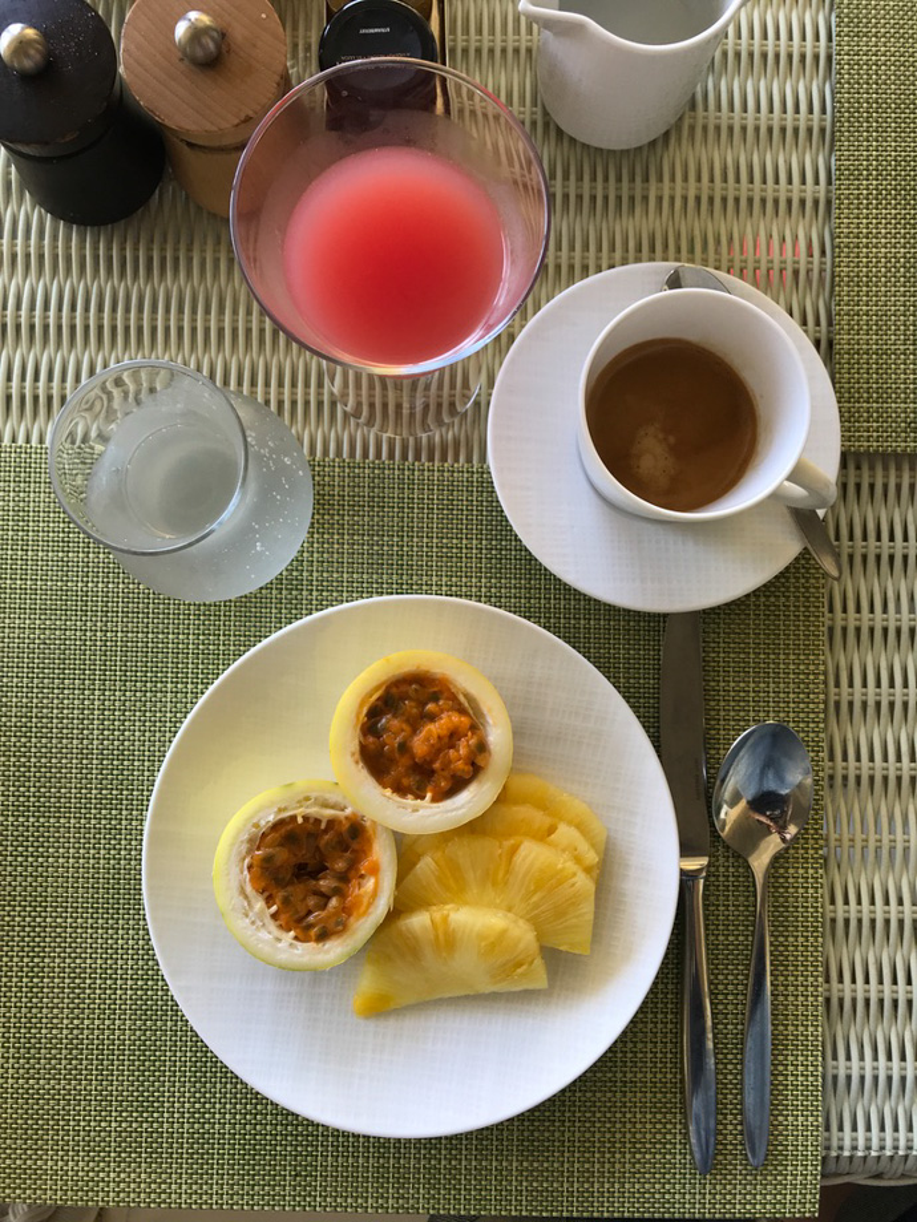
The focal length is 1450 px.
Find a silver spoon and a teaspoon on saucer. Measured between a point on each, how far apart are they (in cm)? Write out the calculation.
Silver spoon: at (756, 837), depth ≈ 57.5 cm
Teaspoon on saucer: at (799, 517), depth ≈ 55.9 cm
Gap across the image ≈ 12.6 cm
Depth gap = 57.5 - 55.9 = 1.6 cm
Straight-line distance = √(gap across the image² + depth gap²) = √(12.6² + 1.6²) = 12.7 cm
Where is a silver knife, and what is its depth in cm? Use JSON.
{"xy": [691, 866], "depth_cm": 57.1}
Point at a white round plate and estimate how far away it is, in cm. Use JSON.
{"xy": [315, 1007], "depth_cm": 55.0}
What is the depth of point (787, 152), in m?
0.606
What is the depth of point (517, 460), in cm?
56.2
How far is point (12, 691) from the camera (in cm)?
58.3
